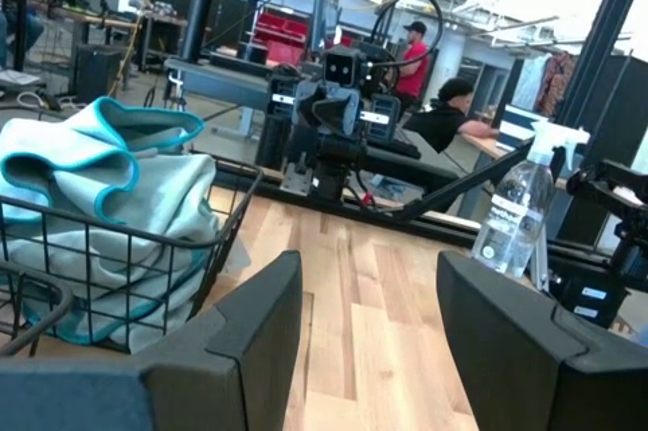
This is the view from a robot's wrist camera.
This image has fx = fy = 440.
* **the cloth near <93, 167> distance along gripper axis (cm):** 23.8
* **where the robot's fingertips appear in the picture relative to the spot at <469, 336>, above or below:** above
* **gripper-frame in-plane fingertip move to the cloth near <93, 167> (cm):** 20.3 left, then 4.4 down
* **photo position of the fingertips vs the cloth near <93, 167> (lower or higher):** lower
